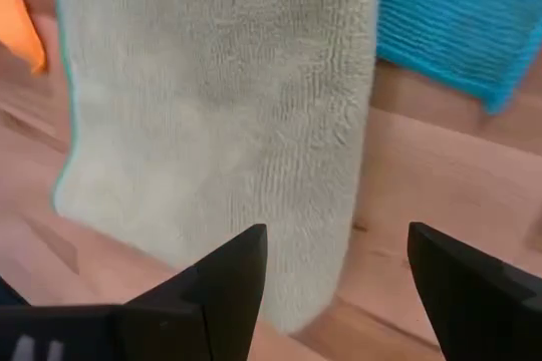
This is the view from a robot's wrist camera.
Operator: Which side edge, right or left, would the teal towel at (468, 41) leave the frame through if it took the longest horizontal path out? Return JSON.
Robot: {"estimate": "left"}
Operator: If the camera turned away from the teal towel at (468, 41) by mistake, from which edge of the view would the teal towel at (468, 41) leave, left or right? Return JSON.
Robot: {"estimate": "right"}
